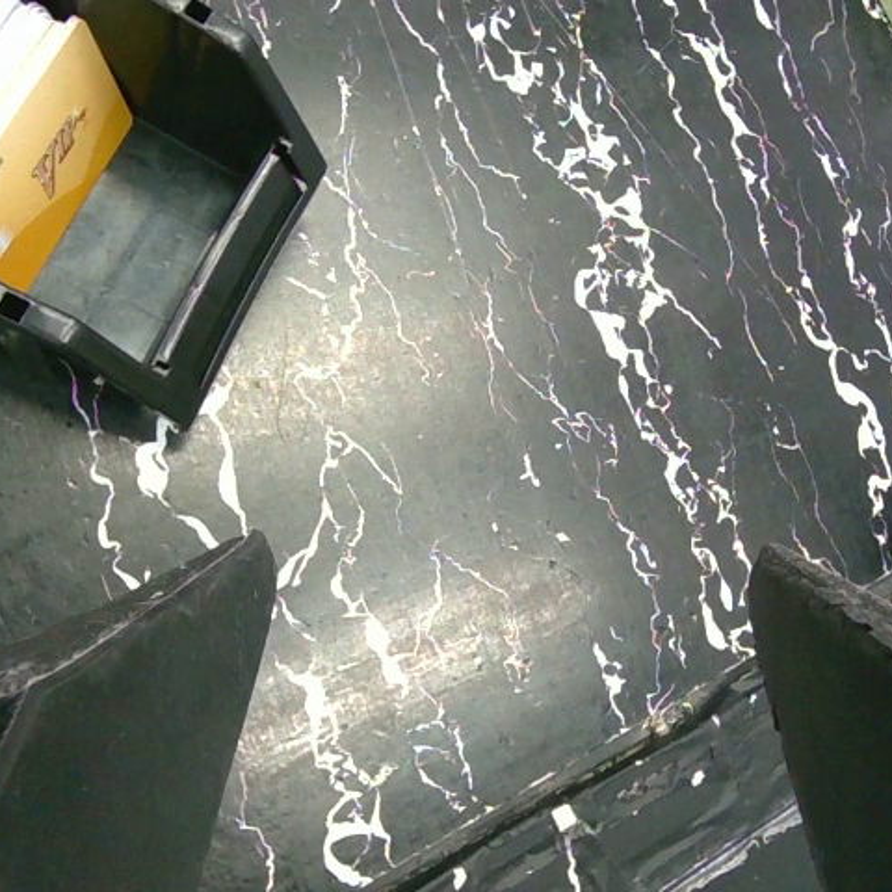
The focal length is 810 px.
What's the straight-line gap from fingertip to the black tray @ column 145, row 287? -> approximately 23.0 centimetres
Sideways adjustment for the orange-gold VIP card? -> 16.3 centimetres to the left
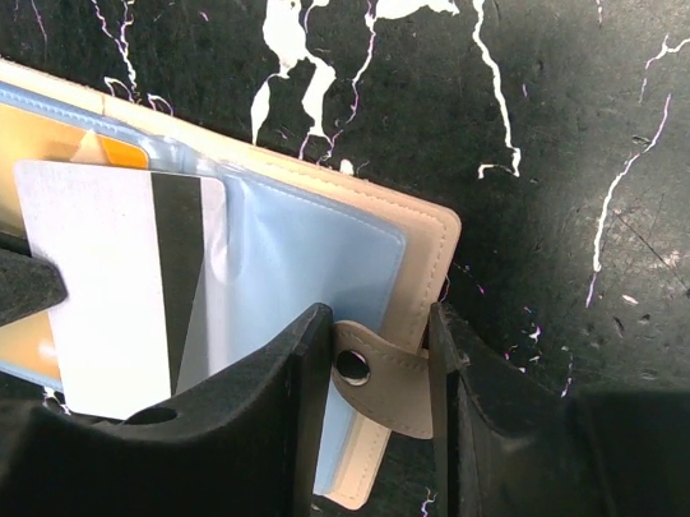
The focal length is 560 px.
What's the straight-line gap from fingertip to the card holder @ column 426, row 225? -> approximately 2.8 centimetres
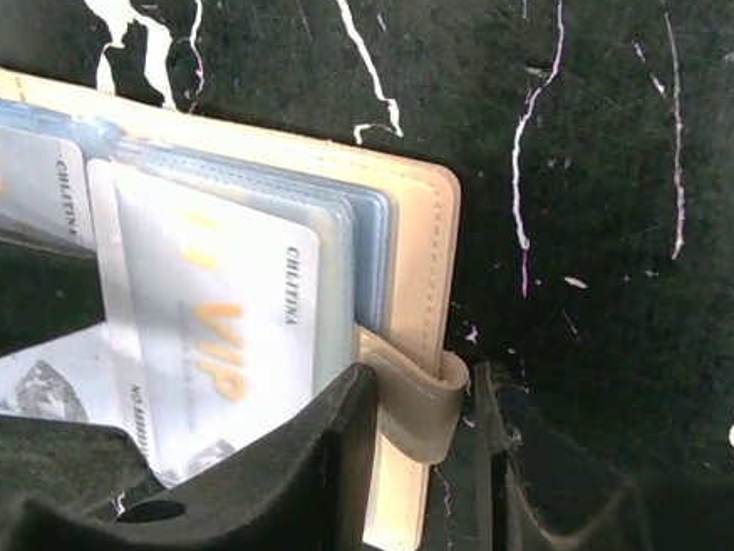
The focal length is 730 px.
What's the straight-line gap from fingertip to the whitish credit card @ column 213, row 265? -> approximately 4.9 centimetres
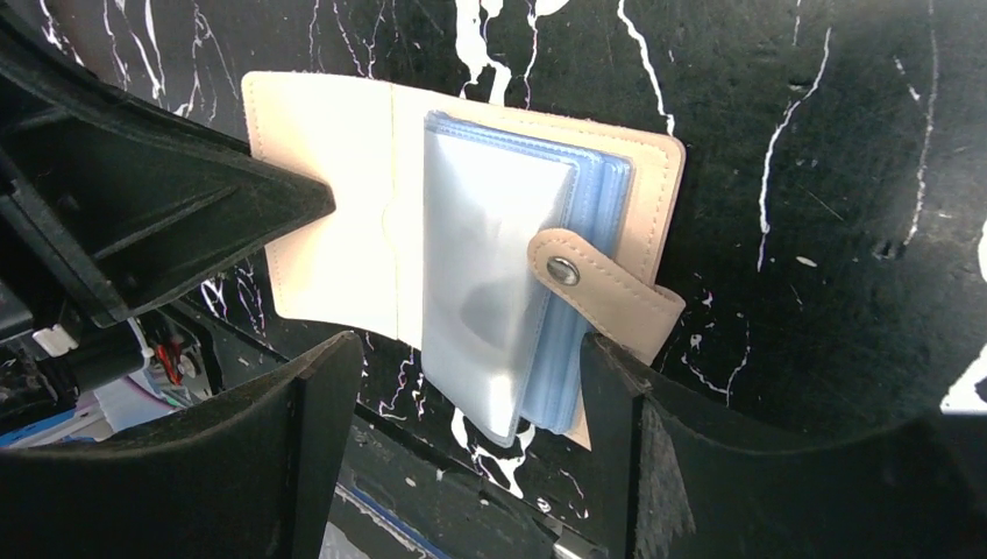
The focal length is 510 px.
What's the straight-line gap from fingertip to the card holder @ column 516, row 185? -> approximately 4.8 centimetres
